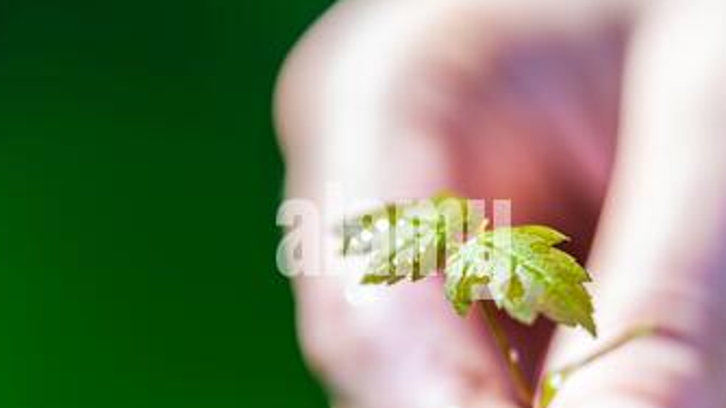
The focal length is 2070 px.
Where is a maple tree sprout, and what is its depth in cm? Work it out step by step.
Location: (485, 281)
Edges: (424, 202), (551, 398)
Size in the image = √((551 − 424)² + (398 − 202)²) = 234 px
Actual size ≈ 3.0 cm
Distance from the camera = focal length × actual size ÷ size in the image = 2070 × 3.0 ÷ 234 = 26.5 cm
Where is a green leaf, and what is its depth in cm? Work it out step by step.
Location: (520, 276)
Edges: (448, 259), (590, 296)
Size in the image = √((590 − 448)² + (296 − 259)²) = 147 px
Actual size ≈ 1.9 cm
Distance from the camera = focal length × actual size ÷ size in the image = 2070 × 1.9 ÷ 147 = 26.8 cm
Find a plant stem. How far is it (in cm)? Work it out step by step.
Location: (507, 354)
Edges: (483, 300), (531, 406)
Size in the image = √((531 − 483)² + (406 − 300)²) = 116 px
Actual size ≈ 1.6 cm
Distance from the camera = focal length × actual size ÷ size in the image = 2070 × 1.6 ÷ 116 = 28.6 cm
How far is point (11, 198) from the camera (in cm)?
35.7
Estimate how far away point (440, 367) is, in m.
0.315
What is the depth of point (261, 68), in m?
0.355
